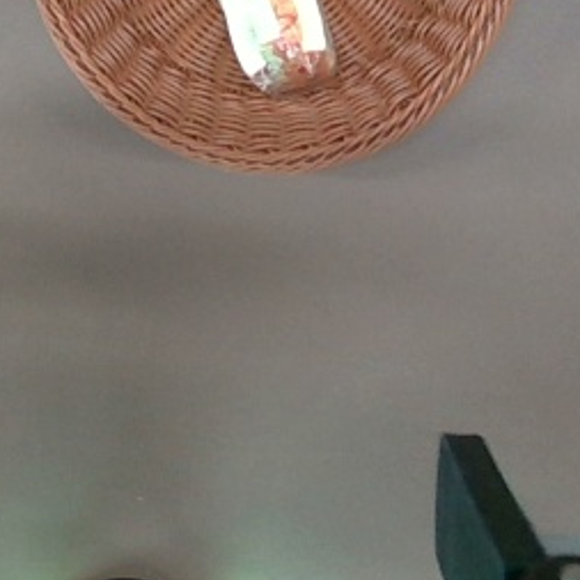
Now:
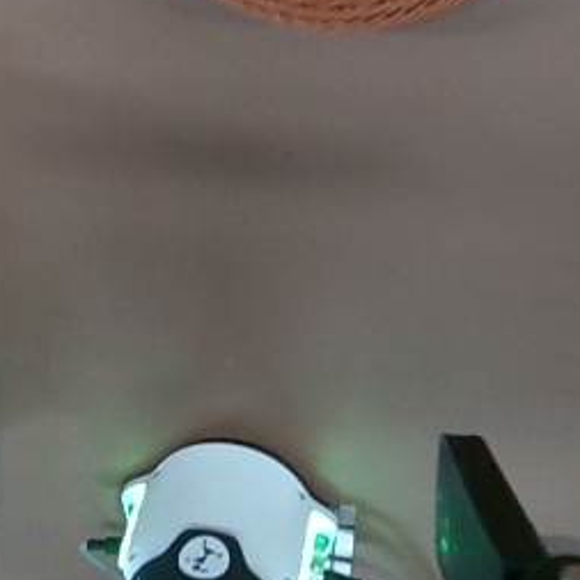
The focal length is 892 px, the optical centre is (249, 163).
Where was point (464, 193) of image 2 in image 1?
[376, 329]
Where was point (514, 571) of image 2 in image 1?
on the gripper
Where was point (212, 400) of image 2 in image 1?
[118, 538]
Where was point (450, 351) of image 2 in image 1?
[360, 487]
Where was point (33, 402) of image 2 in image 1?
out of view
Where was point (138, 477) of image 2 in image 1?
out of view
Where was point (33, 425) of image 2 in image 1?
out of view
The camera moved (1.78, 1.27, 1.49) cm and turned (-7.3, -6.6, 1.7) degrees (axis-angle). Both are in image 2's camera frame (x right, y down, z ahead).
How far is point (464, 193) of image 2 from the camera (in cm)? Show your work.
Same point in image 1: (376, 329)
Lens distortion: small
With the camera's turn undone = (376, 329) rotated by (7.3, 6.6, -1.7) degrees = (484, 211)
Shift in x = 484 - 464 = 20 px
Pixels from centre = 484 - 249 = 235 px
Depth = (focal length * move right - pixels from centre * move ahead) / shift = (892 * 1.78 - 235 * 1.49) / 20 = (1587.76 - 350.15) / 20 = 1237.61 / 20 = 61.9 cm
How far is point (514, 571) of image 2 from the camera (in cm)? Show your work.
Same point in image 1: it moves with the camera, so can't triangulate
Depth by eye: about 11.2 cm
